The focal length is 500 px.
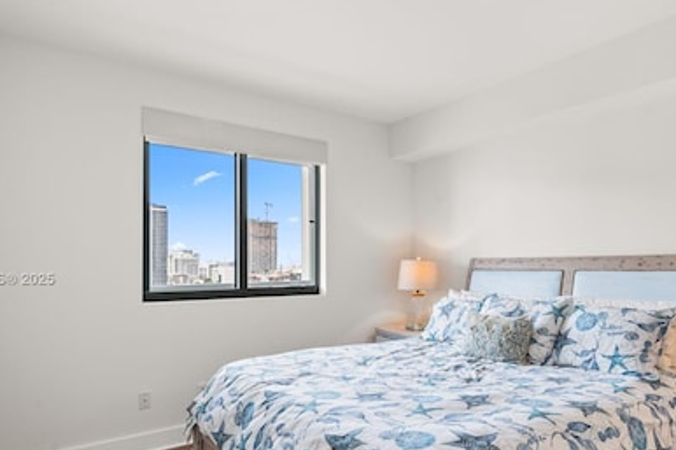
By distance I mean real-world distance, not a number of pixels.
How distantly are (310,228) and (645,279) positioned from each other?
2.55m

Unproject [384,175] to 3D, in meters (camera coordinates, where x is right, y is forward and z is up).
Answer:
(0.44, 4.56, 0.42)

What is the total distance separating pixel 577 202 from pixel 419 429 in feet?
7.89

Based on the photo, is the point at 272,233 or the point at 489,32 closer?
the point at 489,32

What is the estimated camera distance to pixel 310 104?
4.11 meters

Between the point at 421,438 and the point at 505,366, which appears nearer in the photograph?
the point at 421,438

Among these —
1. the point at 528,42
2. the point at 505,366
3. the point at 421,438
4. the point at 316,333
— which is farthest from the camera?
the point at 316,333

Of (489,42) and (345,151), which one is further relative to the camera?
(345,151)

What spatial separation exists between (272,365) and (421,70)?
6.99ft

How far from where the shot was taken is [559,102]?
3125 millimetres

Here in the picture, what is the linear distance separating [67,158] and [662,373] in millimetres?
3492

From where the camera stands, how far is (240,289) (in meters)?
3.85

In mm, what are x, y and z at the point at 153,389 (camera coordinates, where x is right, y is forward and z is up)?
(-1206, 3354, -1102)

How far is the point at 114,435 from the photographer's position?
3201 millimetres

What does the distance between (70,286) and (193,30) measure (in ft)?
5.44

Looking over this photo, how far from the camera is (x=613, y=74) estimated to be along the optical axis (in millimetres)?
2832

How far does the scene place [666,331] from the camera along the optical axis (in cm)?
227

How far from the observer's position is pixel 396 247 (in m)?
4.57

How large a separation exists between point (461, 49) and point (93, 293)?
2688mm

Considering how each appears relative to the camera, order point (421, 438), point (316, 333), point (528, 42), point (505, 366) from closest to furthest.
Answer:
point (421, 438), point (505, 366), point (528, 42), point (316, 333)

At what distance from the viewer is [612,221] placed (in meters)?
3.10

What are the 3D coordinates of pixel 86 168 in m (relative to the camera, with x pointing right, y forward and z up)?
(-1.51, 3.29, 0.32)

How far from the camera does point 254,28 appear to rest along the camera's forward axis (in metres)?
2.94
